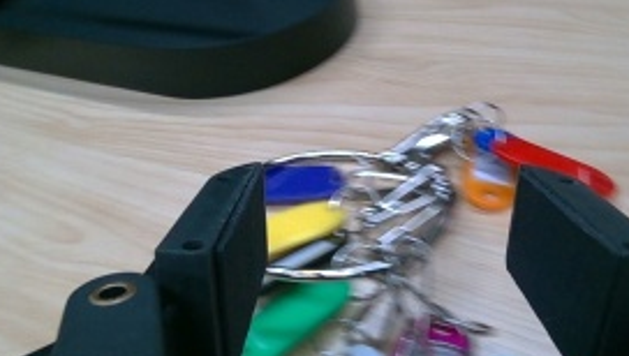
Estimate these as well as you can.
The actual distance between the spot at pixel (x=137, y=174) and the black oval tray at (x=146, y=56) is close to 6.7 centimeters.
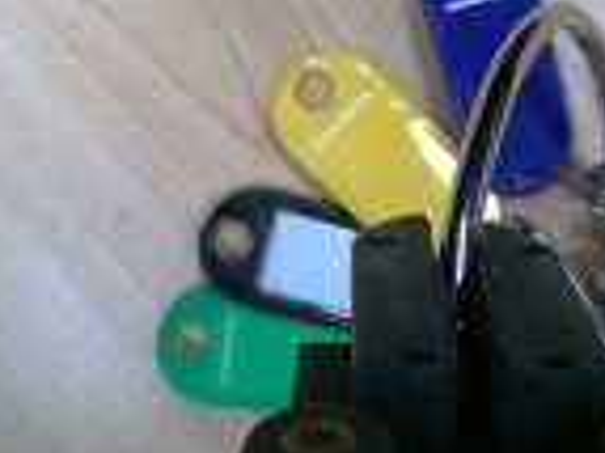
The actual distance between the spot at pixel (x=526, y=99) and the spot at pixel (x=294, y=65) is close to 4.1 centimeters.
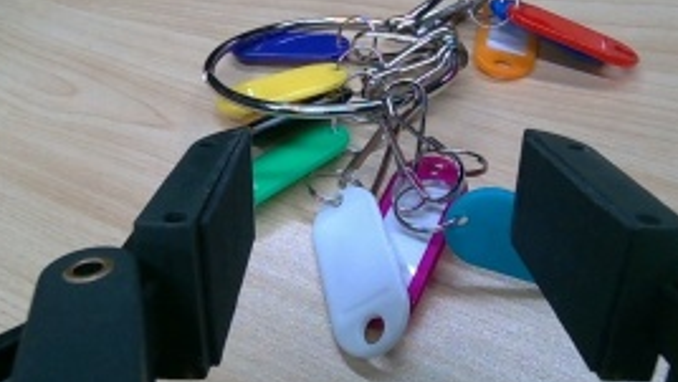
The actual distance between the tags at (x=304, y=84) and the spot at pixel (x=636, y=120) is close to 11.0 centimeters.
